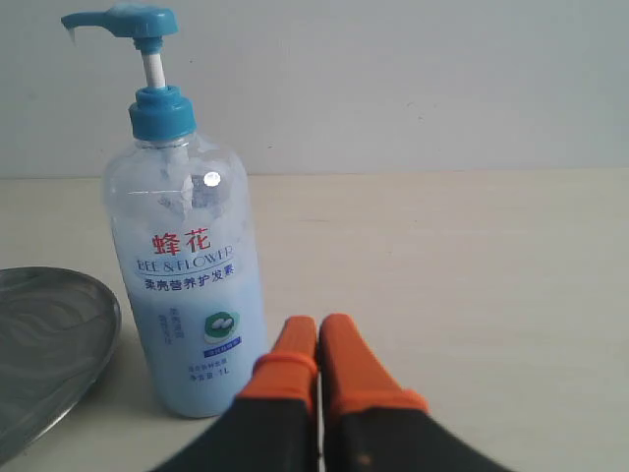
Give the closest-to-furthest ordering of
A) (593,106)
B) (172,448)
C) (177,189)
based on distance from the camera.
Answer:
(177,189), (172,448), (593,106)

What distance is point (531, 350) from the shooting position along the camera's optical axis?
0.387 m

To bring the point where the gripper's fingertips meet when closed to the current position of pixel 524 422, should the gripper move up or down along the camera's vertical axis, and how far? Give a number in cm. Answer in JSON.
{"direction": "down", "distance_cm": 10.4}

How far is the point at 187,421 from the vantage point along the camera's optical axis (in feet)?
1.129

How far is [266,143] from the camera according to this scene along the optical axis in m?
0.698

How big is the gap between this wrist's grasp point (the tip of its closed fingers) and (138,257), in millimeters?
191

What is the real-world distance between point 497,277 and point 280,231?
9.55 inches

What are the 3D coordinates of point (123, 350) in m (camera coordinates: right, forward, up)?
(-0.159, 0.410, -0.111)

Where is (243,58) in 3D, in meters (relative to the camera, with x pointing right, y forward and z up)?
(-0.092, 0.639, 0.209)

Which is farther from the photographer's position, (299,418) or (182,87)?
(182,87)

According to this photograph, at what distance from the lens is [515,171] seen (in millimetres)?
683

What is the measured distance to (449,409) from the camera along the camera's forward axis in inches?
13.46

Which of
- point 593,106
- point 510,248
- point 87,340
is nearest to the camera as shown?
point 87,340

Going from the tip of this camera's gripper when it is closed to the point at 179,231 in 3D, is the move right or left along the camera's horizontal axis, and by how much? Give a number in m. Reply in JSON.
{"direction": "left", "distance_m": 0.076}

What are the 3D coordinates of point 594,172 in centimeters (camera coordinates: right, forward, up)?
(38.4, 66.8, 6.2)

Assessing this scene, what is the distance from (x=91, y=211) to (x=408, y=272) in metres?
0.421

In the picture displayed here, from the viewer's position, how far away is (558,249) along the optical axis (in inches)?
20.02

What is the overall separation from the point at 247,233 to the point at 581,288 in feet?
1.072

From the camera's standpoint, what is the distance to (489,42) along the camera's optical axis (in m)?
0.599

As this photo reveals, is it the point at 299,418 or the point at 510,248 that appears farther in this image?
the point at 510,248

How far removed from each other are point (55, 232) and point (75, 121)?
19.2 centimetres

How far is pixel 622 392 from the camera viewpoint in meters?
0.347

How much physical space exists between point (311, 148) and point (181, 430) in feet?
1.456

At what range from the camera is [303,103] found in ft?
2.175

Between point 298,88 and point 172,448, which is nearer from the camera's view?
point 172,448

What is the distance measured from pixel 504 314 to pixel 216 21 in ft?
1.578

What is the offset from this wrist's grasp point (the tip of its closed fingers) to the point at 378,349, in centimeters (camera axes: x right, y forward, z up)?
(5.2, 27.6, -7.4)
